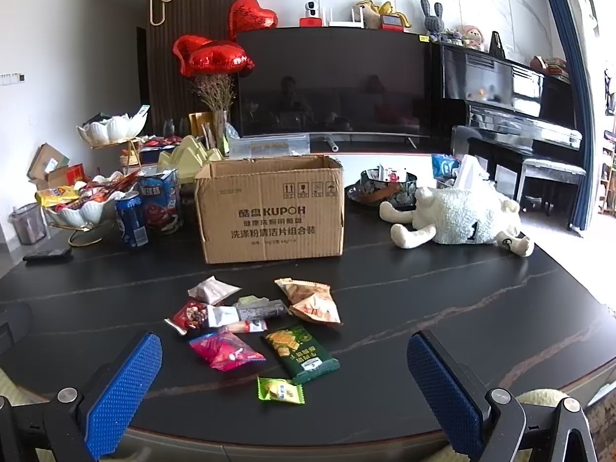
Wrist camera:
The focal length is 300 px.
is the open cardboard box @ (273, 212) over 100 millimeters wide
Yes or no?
yes
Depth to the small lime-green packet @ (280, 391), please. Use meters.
0.263 meters from the camera.
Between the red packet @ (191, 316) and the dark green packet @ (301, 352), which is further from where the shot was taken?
The red packet is further away.
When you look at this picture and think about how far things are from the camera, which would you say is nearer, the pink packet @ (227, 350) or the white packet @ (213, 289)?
It looks like the pink packet is nearer.
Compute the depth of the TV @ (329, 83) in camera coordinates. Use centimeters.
Somewhere near 165.5 centimeters.
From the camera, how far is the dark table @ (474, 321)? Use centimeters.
33.6 centimeters or so.
